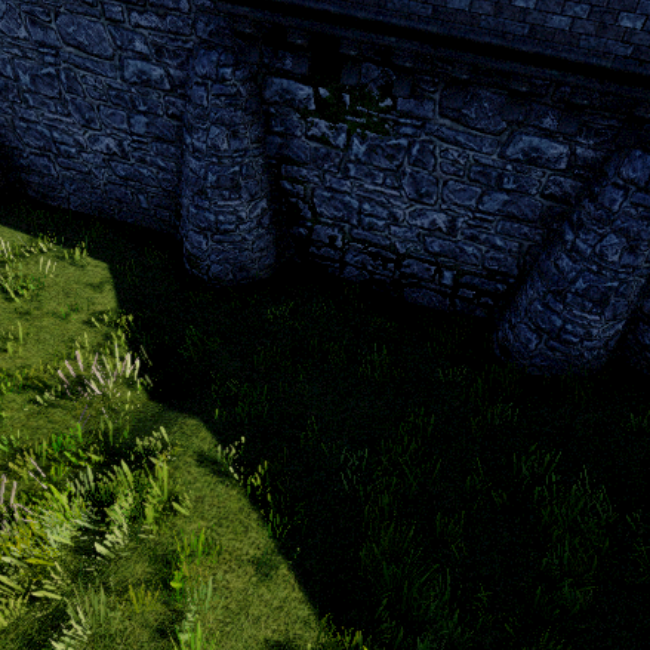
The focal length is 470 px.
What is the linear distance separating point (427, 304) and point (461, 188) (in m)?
3.48

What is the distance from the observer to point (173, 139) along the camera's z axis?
1126 centimetres

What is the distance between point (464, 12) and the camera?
6647 mm

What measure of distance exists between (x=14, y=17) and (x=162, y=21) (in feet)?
12.5

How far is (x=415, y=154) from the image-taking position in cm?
914

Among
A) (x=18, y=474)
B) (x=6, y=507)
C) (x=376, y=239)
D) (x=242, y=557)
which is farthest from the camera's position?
(x=376, y=239)

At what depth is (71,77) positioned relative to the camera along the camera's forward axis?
437 inches

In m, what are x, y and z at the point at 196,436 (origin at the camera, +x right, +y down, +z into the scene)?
(-1.99, 1.70, 8.02)

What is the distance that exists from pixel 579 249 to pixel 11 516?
9.64 m

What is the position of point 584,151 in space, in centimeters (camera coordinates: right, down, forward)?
(468, -313, 781)

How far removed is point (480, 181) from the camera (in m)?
8.99

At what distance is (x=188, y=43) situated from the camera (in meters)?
9.35

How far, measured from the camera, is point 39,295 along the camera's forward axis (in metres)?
11.2

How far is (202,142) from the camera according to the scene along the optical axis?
32.3 ft

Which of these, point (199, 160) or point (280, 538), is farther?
point (199, 160)

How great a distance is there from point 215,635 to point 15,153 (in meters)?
13.6

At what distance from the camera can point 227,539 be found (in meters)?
6.64

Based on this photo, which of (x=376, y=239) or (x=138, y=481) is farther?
(x=376, y=239)

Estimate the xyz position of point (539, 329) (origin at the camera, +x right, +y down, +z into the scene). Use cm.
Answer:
(431, 5, 908)

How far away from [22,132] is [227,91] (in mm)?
7136

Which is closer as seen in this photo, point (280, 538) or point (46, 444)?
point (280, 538)

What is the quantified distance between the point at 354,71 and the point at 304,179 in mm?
2887

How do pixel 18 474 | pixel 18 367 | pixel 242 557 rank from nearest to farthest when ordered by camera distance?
pixel 242 557 → pixel 18 474 → pixel 18 367
